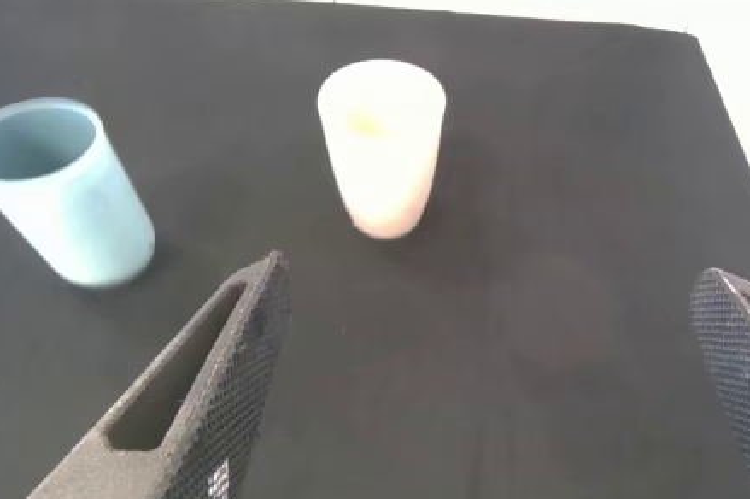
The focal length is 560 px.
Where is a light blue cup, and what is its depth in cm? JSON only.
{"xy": [58, 200], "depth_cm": 30.4}
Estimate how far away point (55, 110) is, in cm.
32.5
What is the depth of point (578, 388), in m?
0.35
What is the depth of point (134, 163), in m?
0.44
